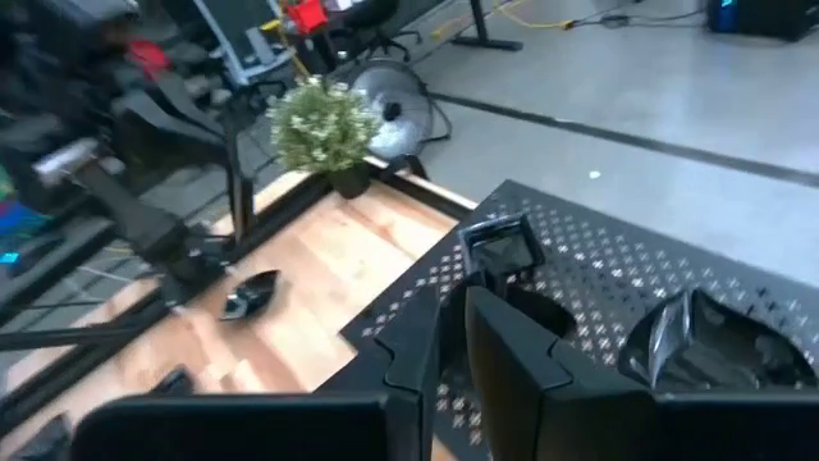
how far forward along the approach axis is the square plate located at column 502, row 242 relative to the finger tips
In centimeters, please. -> 23.9 centimeters.
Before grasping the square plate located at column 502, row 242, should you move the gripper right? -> yes
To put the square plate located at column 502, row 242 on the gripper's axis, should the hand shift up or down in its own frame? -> Down.
